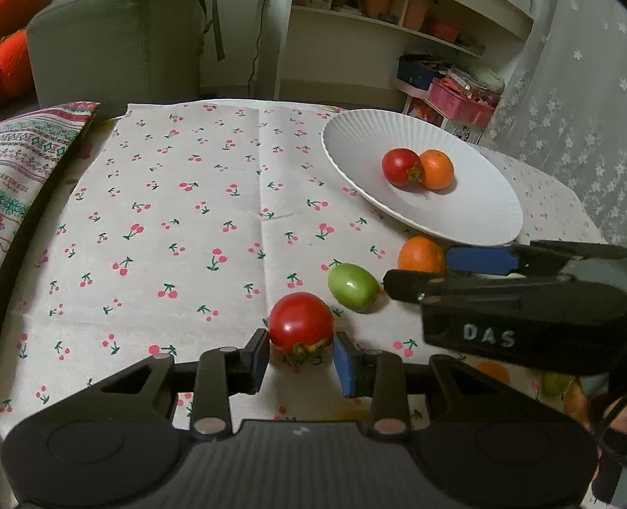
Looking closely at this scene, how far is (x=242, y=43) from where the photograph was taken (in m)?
0.93

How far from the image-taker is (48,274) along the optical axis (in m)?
0.17

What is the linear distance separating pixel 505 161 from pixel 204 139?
46.9 cm

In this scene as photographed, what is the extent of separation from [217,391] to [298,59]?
1328 millimetres

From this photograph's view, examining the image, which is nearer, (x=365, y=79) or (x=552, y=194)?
(x=552, y=194)

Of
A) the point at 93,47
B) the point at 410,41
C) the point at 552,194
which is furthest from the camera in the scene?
the point at 410,41

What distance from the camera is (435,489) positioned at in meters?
0.04

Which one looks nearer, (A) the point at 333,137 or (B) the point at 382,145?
(A) the point at 333,137

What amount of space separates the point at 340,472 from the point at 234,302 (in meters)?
0.15

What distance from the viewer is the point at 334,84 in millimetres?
1213

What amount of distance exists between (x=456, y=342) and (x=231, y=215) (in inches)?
7.46

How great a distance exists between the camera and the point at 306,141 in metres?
0.32

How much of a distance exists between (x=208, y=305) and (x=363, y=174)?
0.17m

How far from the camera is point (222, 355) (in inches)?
3.96

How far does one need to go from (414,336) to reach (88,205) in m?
0.29

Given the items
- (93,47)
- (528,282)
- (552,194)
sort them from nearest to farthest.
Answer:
(528,282) < (93,47) < (552,194)

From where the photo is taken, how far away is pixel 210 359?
0.09m

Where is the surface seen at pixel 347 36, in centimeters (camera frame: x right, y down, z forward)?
(15.2, -92.5, 104.4)

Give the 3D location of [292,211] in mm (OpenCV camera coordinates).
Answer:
(-17, -35, 247)

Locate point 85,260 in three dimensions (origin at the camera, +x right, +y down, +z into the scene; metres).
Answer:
(-0.170, 0.002, 0.182)

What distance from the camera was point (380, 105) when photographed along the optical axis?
134.2cm

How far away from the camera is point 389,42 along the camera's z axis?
109.9 centimetres

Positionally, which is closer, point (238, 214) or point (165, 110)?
point (238, 214)
